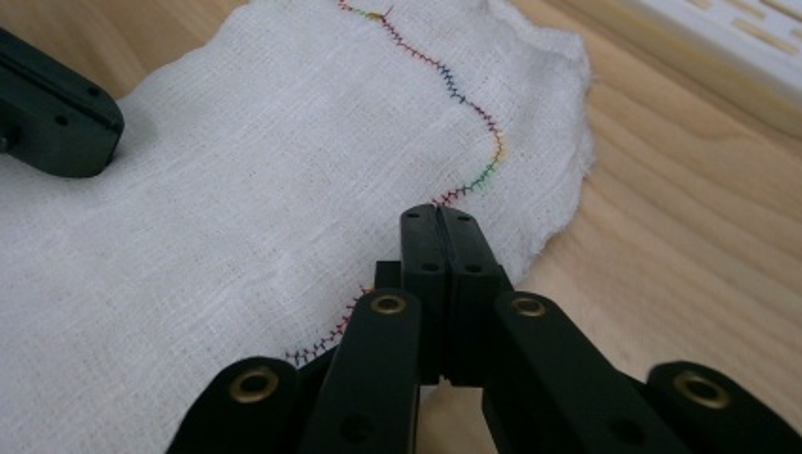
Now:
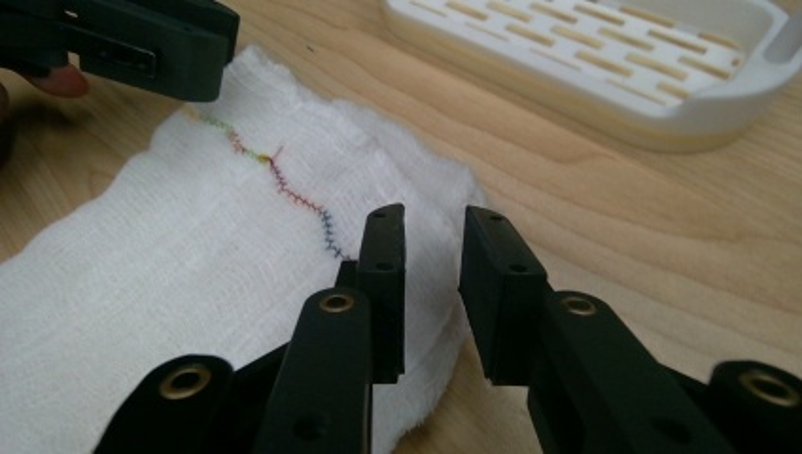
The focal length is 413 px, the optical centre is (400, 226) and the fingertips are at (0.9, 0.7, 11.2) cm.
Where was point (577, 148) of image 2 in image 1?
[720, 125]
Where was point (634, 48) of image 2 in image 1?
[799, 24]
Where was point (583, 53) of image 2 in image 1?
[742, 22]
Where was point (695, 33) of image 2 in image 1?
out of view
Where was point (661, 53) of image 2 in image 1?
out of view
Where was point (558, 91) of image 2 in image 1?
[710, 60]
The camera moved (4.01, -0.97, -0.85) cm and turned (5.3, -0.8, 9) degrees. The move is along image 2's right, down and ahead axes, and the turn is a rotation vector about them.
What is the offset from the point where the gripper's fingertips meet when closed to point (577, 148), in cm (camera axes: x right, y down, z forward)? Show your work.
Match in image 1: (720, 125)
Lens distortion: small
Without the rotation = (720, 125) rotated by (-5.3, 0.8, -9) degrees = (705, 115)
Disparity in x = 705 - 577 = 128 px
Pixels from centre = 705 - 400 = 305 px
Depth = (focal length * move right - pixels from centre * move ahead) / disparity = (413 * 4.01 - 305 * (-0.85)) / 128 = (1656.13 - (-259.25)) / 128 = 1915.38 / 128 = 15.0 cm
Right of the camera = (x - centre x) * depth / focal length = (577 - 400) * 15.0 / 413 = 6.4 cm
Down from the camera = (y - centre y) * depth / focal length = (148 - 226) * 15.0 / 413 = -2.8 cm
From the fingertips = (right, down, depth) - fingertips = (6.4, -2.8, 15.0) - (0.9, 0.7, 11.2) = (5.5, -3.5, 3.8) cm
Would closing now pinch that exact spot? no
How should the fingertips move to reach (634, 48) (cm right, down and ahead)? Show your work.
Match in image 1: (799, 24)
Lens distortion: small
Without the rotation = (799, 24) rotated by (-5.3, 0.8, -9) degrees = (759, 10)
Disparity in x = 759 - 634 = 125 px
Pixels from centre = 759 - 400 = 359 px
Depth = (focal length * move right - pixels from centre * move ahead) / disparity = (413 * 4.01 - 359 * (-0.85)) / 125 = (1656.13 - (-305.15)) / 125 = 1961.28 / 125 = 15.7 cm
Right of the camera ≈ 9.0 cm
Down from the camera ≈ -6.9 cm
From the fingertips = (right, down, depth) - fingertips = (9.0, -6.9, 15.7) - (0.9, 0.7, 11.2) = (8.1, -7.6, 4.5) cm
Would closing now pinch that exact spot? no
